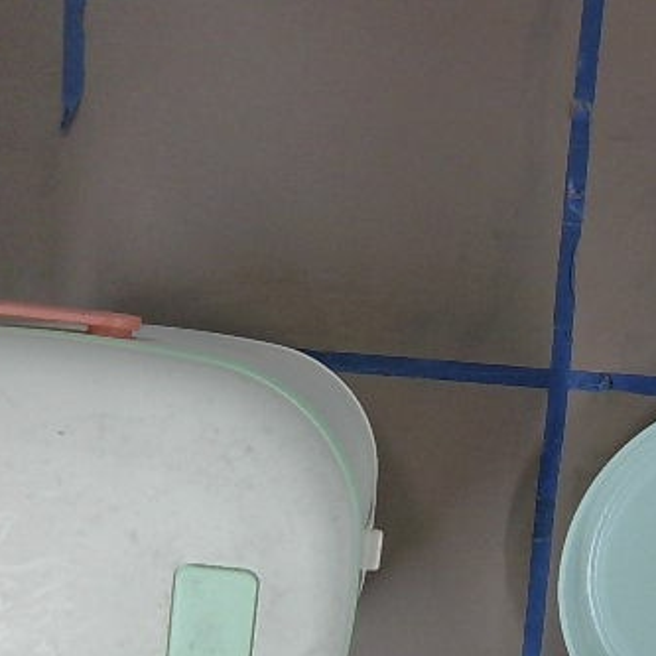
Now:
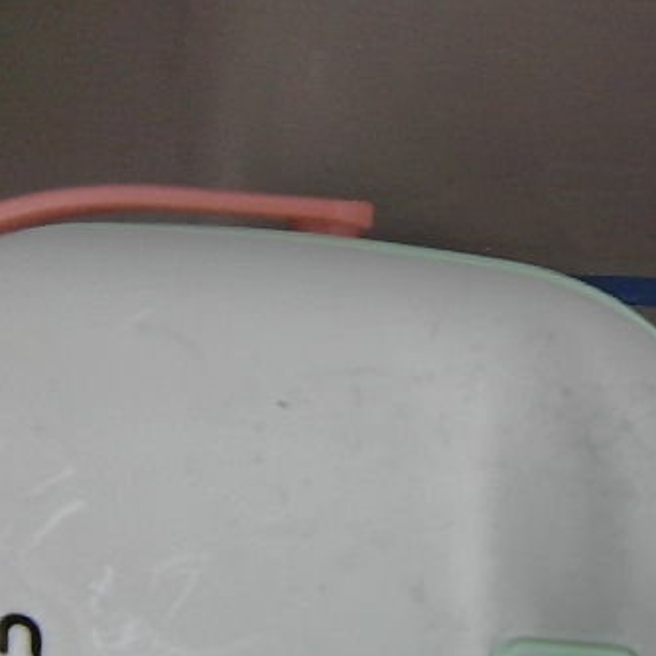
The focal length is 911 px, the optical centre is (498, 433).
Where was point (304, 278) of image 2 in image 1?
[79, 365]
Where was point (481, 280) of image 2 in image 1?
[179, 369]
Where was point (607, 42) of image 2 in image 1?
[353, 194]
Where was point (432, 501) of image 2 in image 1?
[141, 486]
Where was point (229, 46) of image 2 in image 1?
[86, 182]
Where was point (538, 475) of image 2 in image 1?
[200, 474]
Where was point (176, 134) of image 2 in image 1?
[45, 241]
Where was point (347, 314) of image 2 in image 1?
[100, 385]
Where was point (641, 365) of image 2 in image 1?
[263, 417]
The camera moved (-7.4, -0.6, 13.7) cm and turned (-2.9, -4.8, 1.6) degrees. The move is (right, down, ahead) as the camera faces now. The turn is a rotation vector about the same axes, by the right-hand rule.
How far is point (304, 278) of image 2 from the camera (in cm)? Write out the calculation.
In image 1: (79, 365)
Lens distortion: small
Without the rotation = (79, 365) rotated by (2.9, 4.8, -1.6) degrees = (164, 332)
Disparity in x = 164 - 304 = -140 px
Pixels from centre = 164 - 498 = -334 px
Depth = (focal length * move right - pixels from centre * move ahead) / disparity = (911 * (-7.4) - (-334) * 13.7) / (-140) = (-6741.4 - (-4575.8)) / (-140) = -2165.6 / (-140) = 15.5 cm
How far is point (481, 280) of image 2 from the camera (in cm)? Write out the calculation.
In image 1: (179, 369)
Lens distortion: small
Without the rotation = (179, 369) rotated by (2.9, 4.8, -1.6) degrees = (259, 332)
Disparity in x = 259 - 481 = -222 px
Pixels from centre = 259 - 498 = -239 px
Depth = (focal length * move right - pixels from centre * move ahead) / disparity = (911 * (-7.4) - (-239) * 13.7) / (-222) = (-6741.4 - (-3274.3)) / (-222) = -3467.1 / (-222) = 15.6 cm
